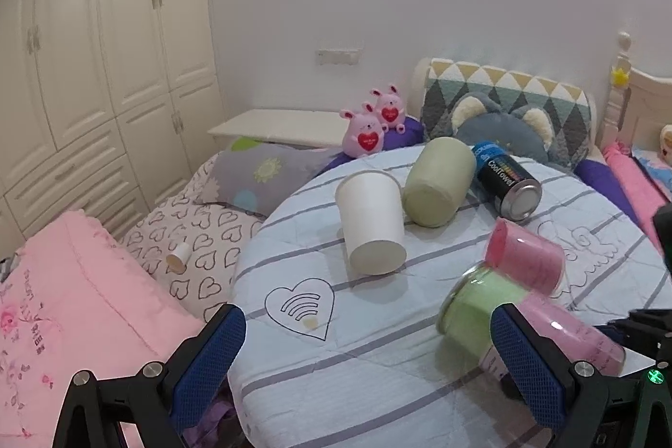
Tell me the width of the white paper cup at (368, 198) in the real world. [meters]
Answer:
0.058 meters
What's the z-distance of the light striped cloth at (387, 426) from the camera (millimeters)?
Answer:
164 millimeters
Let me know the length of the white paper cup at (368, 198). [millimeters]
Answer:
104 millimeters
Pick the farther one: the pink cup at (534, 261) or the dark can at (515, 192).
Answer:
the dark can
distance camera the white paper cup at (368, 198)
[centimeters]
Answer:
28.0 centimeters
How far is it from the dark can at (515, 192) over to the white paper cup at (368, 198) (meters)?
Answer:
0.176 meters
